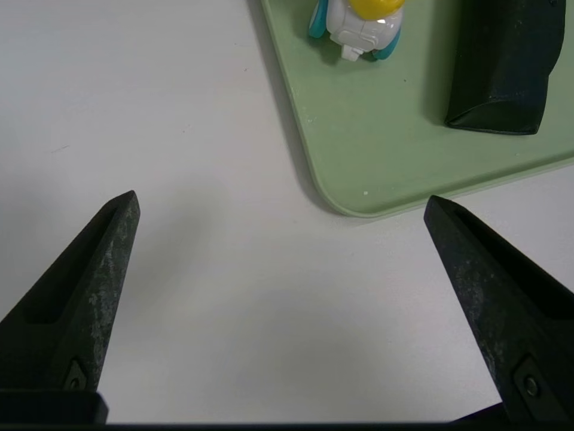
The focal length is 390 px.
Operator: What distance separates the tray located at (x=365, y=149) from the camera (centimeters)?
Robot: 26.5 centimeters, roughly.
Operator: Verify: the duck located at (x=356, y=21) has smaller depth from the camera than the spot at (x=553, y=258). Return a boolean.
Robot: true
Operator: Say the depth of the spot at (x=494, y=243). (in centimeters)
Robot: Close to 10.0 centimeters.
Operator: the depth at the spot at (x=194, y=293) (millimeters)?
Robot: It's 231 millimeters away.
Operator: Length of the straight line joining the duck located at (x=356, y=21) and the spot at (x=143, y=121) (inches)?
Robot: Roughly 5.7 inches.
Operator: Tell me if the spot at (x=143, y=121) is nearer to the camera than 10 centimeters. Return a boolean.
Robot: false
